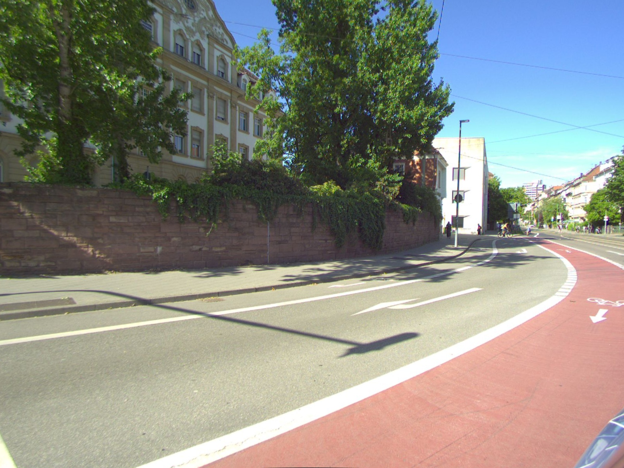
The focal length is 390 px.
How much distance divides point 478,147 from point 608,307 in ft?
176

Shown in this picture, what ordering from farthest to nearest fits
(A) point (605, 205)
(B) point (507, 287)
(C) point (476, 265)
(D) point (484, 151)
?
(A) point (605, 205), (D) point (484, 151), (C) point (476, 265), (B) point (507, 287)

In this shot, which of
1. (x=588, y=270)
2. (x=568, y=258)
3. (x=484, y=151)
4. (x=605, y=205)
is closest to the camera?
(x=588, y=270)

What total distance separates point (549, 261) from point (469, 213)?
42445 millimetres

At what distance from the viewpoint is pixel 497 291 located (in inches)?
362

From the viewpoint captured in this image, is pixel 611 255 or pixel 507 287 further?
pixel 611 255

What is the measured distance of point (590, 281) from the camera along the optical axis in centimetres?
1076

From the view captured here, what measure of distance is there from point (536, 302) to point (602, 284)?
12.6 ft

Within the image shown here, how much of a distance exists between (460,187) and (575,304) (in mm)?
52598

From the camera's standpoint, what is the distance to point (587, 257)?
18.3m

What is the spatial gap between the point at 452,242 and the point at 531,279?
1970 centimetres

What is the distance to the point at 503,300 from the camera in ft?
26.4

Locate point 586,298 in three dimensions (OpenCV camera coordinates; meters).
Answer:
(6.28, 1.34, 8.23)

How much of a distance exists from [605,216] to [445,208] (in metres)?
43.8

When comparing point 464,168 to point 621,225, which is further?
point 621,225

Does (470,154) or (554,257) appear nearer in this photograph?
(554,257)

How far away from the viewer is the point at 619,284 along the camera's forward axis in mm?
10011

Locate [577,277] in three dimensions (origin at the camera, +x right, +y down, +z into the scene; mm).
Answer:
(8601, 1275, 11619)

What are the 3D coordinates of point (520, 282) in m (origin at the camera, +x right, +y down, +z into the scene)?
(6.25, 1.30, 10.65)

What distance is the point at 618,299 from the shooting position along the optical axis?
314 inches

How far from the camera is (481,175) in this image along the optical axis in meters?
54.8

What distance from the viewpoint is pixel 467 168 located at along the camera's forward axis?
185 feet

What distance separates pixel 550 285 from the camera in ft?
32.9
